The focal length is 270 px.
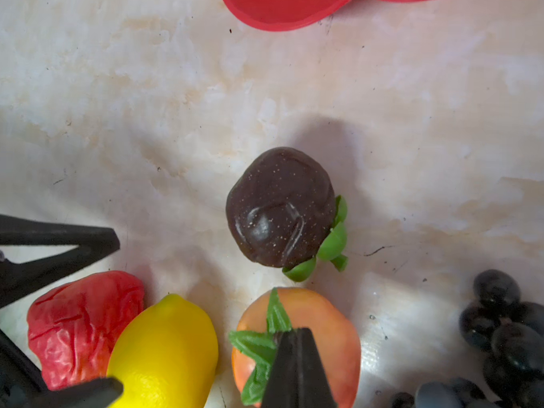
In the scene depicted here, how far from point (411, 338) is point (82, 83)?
0.359 metres

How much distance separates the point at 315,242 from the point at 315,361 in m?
0.060

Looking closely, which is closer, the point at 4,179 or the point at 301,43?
the point at 301,43

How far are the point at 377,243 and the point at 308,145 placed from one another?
7.3 centimetres

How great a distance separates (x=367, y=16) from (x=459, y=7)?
5.0cm

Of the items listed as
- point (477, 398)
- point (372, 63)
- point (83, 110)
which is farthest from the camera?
point (83, 110)

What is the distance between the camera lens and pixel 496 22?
12.7 centimetres

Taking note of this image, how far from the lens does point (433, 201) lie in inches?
5.58

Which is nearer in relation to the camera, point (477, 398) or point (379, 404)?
point (477, 398)

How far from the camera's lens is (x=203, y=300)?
0.216 m

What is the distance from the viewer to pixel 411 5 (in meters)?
0.147

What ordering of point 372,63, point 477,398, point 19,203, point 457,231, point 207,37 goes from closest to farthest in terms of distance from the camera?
point 477,398
point 457,231
point 372,63
point 207,37
point 19,203

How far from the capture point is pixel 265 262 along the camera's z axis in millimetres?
138

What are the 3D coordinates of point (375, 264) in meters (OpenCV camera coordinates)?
(0.062, 0.033, 0.156)

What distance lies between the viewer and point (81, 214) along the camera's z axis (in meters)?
0.288

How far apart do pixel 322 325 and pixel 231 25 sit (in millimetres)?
205

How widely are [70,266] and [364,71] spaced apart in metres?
0.208

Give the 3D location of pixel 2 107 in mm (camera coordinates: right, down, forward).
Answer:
(-337, -115, 368)

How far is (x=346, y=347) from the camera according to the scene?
0.125 metres

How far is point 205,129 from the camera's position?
217 mm

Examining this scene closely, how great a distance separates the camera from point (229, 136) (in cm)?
20.6

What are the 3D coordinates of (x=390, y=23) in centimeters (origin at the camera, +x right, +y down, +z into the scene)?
(7.1, -10.2, 15.2)

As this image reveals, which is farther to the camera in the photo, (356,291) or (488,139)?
(356,291)
